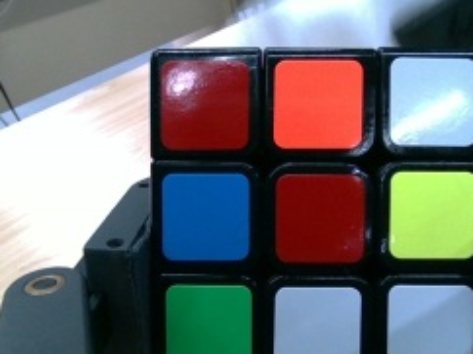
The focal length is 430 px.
**Give your best guess for how wide the cube at pixel (317, 214) is. Give it in mm.**
I'd put it at 17 millimeters.

**Camera distance of the cube at pixel (317, 214) (mm)?**
Depth: 80 millimeters.

